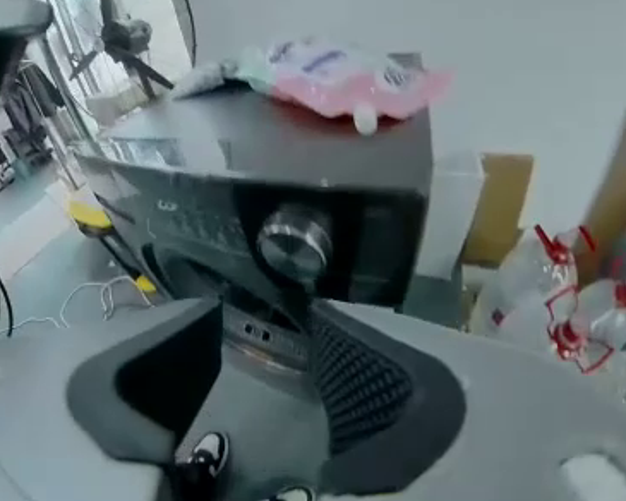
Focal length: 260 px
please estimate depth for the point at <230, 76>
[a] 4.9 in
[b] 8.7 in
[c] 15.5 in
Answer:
[c]
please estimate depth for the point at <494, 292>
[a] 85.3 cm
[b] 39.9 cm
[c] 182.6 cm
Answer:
[a]
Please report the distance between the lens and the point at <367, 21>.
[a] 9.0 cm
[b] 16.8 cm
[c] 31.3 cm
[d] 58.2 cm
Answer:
[d]
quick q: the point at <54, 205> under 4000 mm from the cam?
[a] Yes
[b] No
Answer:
[a]
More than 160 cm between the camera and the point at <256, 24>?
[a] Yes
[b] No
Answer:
[b]
